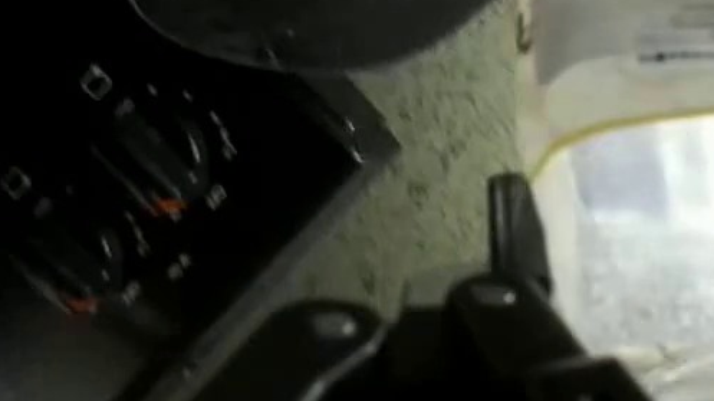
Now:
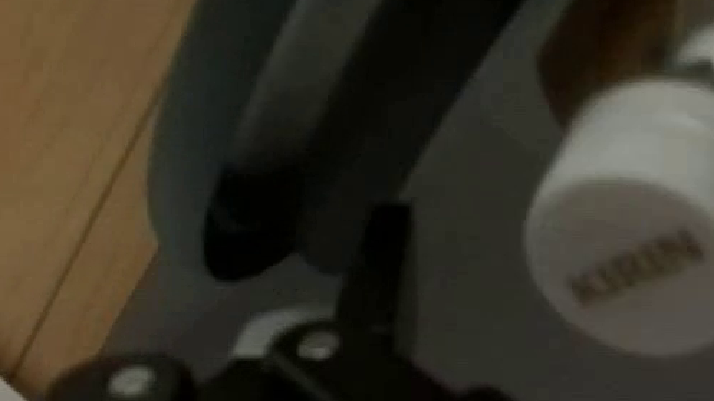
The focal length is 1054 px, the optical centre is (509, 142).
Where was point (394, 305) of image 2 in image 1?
on the gripper
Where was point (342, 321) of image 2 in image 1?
on the gripper
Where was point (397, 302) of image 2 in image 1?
on the gripper
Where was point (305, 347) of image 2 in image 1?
on the gripper
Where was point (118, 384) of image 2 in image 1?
on the gripper
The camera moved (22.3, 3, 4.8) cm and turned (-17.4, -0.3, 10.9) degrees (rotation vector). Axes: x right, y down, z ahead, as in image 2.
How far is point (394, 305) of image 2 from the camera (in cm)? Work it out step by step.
Match in image 1: it moves with the camera, so can't triangulate
Estimated depth ≈ 12.7 cm
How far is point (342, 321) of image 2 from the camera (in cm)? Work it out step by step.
Match in image 1: it moves with the camera, so can't triangulate
Estimated depth ≈ 12.2 cm
